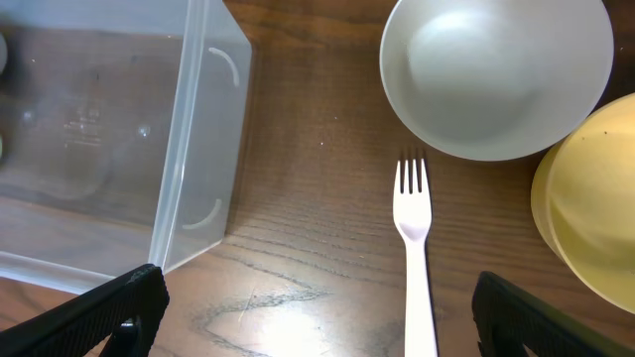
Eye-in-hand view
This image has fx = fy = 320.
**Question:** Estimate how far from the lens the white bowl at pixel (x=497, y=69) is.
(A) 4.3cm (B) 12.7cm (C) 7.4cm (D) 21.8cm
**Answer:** D

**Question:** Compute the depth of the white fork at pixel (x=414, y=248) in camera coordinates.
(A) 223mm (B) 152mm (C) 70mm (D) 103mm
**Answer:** A

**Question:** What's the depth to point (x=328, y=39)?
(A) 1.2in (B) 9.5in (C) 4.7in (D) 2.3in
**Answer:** B

